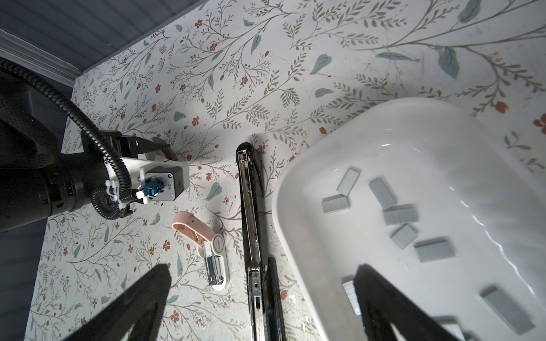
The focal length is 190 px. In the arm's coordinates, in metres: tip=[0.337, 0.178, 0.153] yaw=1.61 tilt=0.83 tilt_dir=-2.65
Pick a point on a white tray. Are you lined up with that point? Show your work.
White tray: at (283, 212)
Spot straight below the gripper: (307, 247)
Gap right in the image ~ -0.017 m
Gap up in the image ~ 0.030 m
Image right, in the arm's axes = (cos(yaw), sin(yaw)) = (cos(1.61), sin(1.61)) = (-0.039, 0.999)
Image up, in the arm's axes = (-sin(yaw), cos(yaw)) = (-0.999, -0.039)
Move = gap right * image right + gap up * image up = -0.017 * (-0.039, 0.999) + 0.030 * (-0.999, -0.039) = (-0.029, -0.018) m
New position = tip + move = (0.337, 0.178) + (-0.029, -0.018) = (0.308, 0.160) m
Length of the move = sqrt((-0.029)**2 + (-0.018)**2) = 0.034 m
Lined up (within 0.02 m)? 0.034 >= 0.02, so no
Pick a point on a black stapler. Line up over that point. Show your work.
Black stapler: at (250, 212)
Spot straight below the gripper: (307, 247)
Gap right in the image ~ -0.069 m
Gap up in the image ~ 0.032 m
Image right, in the arm's axes = (cos(yaw), sin(yaw)) = (cos(1.61), sin(1.61)) = (-0.039, 0.999)
Image up, in the arm's axes = (-sin(yaw), cos(yaw)) = (-0.999, -0.039)
Move = gap right * image right + gap up * image up = -0.069 * (-0.039, 0.999) + 0.032 * (-0.999, -0.039) = (-0.029, -0.070) m
New position = tip + move = (0.337, 0.178) + (-0.029, -0.070) = (0.308, 0.108) m
Length of the move = sqrt((-0.029)**2 + (-0.070)**2) = 0.076 m
Lined up already (within 0.02 m)? 0.076 >= 0.02, so no
